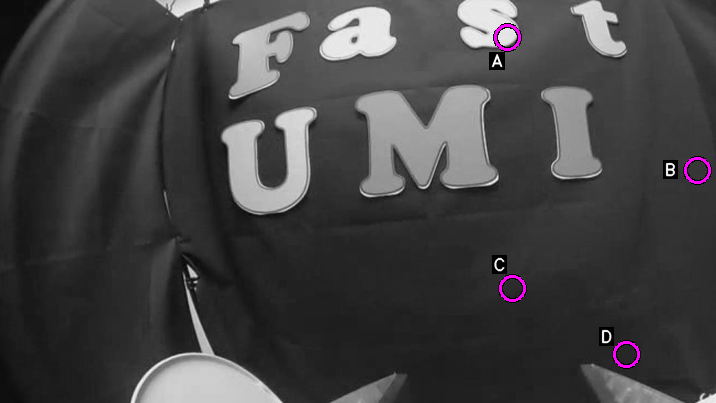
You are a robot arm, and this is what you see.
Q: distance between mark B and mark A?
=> 34.5 inches
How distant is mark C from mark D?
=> 20.6 inches
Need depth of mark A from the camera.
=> 41.3 inches
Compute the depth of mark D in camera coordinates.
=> 33.6 inches
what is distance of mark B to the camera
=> 32.6 inches
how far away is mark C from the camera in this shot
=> 38.2 inches
